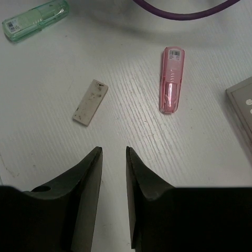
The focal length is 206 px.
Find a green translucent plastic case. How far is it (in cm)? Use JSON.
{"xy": [35, 20], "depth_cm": 25.2}
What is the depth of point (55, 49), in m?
0.260
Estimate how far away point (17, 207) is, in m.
0.038
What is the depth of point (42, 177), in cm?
24.1
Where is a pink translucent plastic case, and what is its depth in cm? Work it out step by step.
Location: (171, 80)
Endpoints: (168, 114), (174, 46)
Size in the image = √((174 − 168)² + (114 − 46)²) = 68 px
Actual size ≈ 8.6 cm
Distance = focal length × actual size / size in the image = 206 × 8.6 / 68 = 26.1 cm
